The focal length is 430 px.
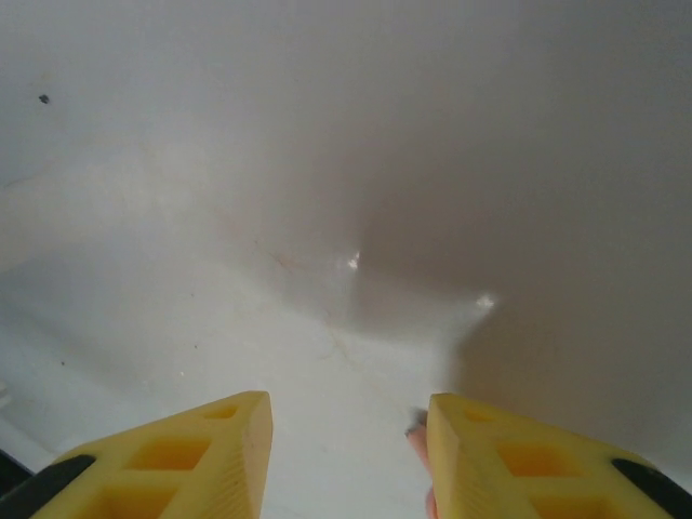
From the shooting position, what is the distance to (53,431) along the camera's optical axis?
24.9 cm

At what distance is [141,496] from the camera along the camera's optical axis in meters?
0.059

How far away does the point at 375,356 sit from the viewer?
0.103 meters

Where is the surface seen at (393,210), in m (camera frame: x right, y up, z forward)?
(0.010, 0.009, 0.084)

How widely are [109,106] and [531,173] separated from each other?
10.1 centimetres

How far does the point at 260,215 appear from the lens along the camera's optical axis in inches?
3.94

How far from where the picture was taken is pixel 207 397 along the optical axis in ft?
0.486

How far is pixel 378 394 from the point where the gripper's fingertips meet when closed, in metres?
0.016

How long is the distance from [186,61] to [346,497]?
13.3 cm

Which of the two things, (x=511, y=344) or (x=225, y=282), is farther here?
(x=225, y=282)

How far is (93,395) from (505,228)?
201 millimetres

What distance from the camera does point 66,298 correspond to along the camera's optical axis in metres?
0.165

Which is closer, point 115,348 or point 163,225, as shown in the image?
point 163,225

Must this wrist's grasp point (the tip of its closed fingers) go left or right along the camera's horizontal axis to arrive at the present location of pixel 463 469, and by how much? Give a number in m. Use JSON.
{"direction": "right", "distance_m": 0.018}

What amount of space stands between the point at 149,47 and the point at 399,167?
0.063 meters

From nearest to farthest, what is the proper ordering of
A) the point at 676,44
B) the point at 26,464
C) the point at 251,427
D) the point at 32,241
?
the point at 676,44
the point at 251,427
the point at 32,241
the point at 26,464

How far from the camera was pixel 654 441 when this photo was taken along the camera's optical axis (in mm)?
80

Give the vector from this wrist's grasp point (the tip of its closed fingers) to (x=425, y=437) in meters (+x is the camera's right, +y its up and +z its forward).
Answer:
(0.019, -0.010, 0.011)

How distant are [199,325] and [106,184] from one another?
50 millimetres

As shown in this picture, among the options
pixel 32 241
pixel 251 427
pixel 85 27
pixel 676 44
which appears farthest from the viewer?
pixel 32 241

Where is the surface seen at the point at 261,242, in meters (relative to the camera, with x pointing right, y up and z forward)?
(-0.020, 0.004, 0.104)

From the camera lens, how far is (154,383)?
162 mm

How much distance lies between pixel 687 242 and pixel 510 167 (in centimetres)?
2.8

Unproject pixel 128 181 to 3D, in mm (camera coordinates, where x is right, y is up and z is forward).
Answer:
(-59, 21, 117)

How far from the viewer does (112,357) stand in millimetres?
168

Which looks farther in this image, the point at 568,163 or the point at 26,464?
the point at 26,464

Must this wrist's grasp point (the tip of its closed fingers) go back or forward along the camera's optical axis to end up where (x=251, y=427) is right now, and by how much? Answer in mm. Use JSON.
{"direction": "back", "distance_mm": 17}
